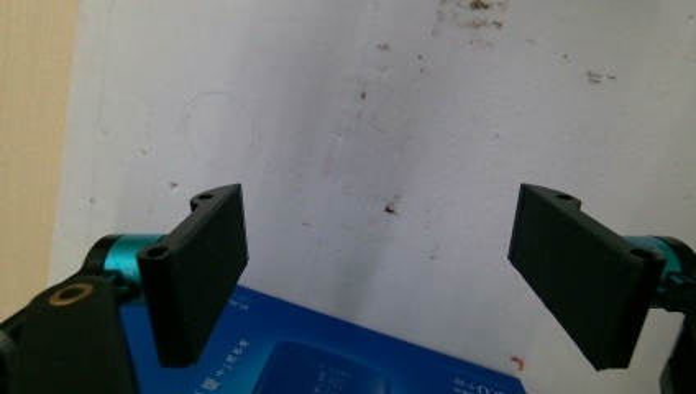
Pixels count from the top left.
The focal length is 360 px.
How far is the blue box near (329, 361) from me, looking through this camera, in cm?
It's about 20.3 centimeters away.
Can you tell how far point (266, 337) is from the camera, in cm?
The depth is 21.1 centimeters.
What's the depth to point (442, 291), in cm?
I'd say 24.0 centimeters.
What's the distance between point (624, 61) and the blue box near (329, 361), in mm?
About 244 millimeters, straight-line.
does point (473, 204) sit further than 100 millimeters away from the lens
Yes.
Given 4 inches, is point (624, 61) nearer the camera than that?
No.
